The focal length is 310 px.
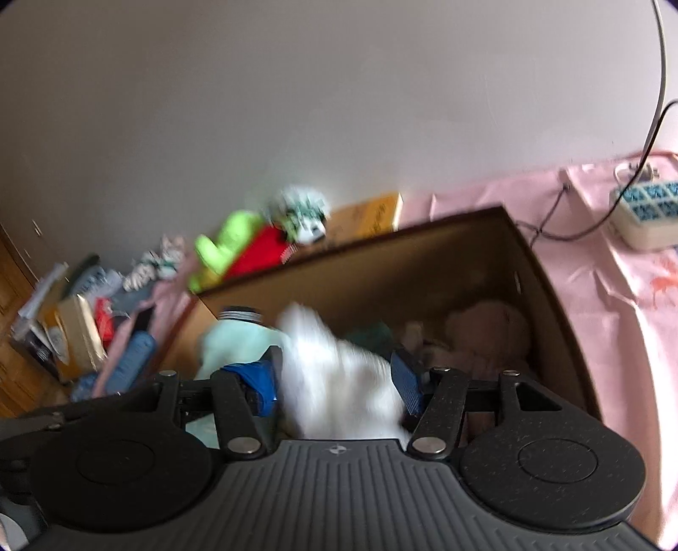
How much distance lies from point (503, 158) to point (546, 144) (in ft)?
0.266

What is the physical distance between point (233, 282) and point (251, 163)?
339 mm

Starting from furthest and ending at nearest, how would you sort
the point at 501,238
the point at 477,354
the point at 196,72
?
the point at 196,72 > the point at 501,238 > the point at 477,354

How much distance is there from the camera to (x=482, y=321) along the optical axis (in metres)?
0.211

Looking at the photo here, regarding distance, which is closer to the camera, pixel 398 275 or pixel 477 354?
pixel 477 354

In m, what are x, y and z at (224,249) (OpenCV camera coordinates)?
(-0.210, -0.050, 0.556)

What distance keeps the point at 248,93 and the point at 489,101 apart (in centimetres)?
40.0

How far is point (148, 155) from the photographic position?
60.7 centimetres

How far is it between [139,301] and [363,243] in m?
0.697

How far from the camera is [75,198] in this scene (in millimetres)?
783

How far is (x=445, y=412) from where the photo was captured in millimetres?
68

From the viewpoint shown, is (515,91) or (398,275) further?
(515,91)

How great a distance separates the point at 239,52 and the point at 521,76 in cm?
45.5

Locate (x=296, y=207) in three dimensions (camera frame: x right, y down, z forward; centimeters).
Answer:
(-7.2, -11.6, 52.5)

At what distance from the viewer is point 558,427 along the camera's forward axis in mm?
53

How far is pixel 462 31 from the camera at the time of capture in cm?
32.5

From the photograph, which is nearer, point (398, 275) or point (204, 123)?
point (398, 275)

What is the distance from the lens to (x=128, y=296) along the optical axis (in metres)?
0.723

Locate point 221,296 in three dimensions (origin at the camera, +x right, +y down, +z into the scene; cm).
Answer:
(-12.7, 2.2, 32.8)

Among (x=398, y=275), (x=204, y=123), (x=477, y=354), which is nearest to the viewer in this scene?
(x=477, y=354)

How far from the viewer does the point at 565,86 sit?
0.321 m

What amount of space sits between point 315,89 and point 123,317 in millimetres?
688

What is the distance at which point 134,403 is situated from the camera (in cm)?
6.7
